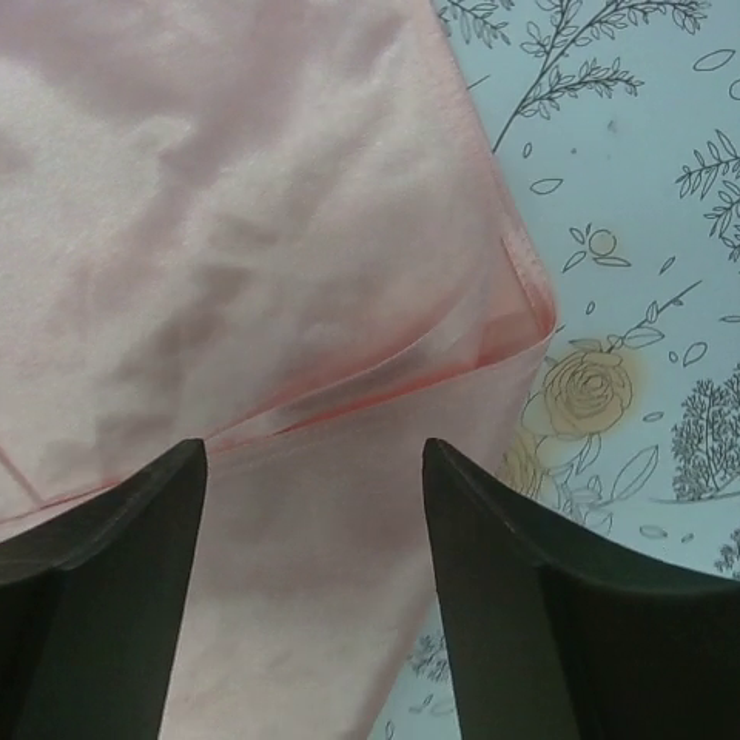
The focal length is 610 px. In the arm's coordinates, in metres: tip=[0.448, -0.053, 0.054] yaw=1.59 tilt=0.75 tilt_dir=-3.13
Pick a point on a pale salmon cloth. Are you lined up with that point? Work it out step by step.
Pale salmon cloth: pixel (130, 227)
Going straight down, the gripper lands at: (313, 427)
Gap right in the picture ≈ -0.051 m
Gap up in the picture ≈ 0.058 m
Picture right, in the arm's axes = (cos(yaw), sin(yaw)) = (cos(1.59), sin(1.59)) = (-0.019, 1.000)
Picture up, in the arm's axes = (-sin(yaw), cos(yaw)) = (-1.000, -0.019)
Move = gap right × picture right + gap up × picture up = -0.051 × (-0.019, 1.000) + 0.058 × (-1.000, -0.019) = (-0.057, -0.052) m
Goal = tip + move = (0.448, -0.053) + (-0.057, -0.052) = (0.391, -0.105) m
Length of the move = √((-0.057)² + (-0.052)²) = 0.077 m
Lined up (within 0.02 m)? 0.077 ≥ 0.02, so no
